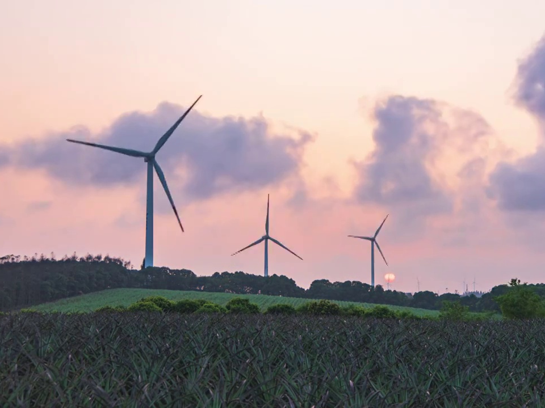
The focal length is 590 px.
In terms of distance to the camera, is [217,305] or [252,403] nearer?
[252,403]

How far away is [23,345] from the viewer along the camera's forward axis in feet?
36.6

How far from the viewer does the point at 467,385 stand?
8.91 metres

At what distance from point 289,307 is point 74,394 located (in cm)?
3653

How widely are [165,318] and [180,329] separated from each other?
13.4 ft

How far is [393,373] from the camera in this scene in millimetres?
9380

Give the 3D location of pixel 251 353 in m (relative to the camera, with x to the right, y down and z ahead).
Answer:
(-0.38, 2.82, 11.17)

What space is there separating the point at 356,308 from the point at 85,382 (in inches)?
1531

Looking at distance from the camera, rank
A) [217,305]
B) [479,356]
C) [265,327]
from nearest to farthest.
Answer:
[479,356] < [265,327] < [217,305]

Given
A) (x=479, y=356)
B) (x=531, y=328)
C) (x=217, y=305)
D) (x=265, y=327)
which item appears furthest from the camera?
(x=217, y=305)

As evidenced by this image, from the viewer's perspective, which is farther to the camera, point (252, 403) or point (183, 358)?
point (183, 358)

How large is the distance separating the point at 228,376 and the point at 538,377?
570 cm

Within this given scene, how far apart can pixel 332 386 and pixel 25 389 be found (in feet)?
14.1

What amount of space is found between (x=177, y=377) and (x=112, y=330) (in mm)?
5835

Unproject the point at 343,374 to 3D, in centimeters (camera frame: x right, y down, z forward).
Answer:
(104, 251, 871)

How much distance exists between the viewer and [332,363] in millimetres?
10551

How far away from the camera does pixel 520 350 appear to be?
12.8 metres

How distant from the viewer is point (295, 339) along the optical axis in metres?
12.9

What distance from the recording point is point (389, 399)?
7.49 meters

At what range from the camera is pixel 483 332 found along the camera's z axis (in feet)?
56.1

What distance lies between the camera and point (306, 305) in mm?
45580

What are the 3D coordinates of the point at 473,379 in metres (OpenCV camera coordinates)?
(3.21, 2.81, 9.35)

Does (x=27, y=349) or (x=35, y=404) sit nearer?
(x=35, y=404)
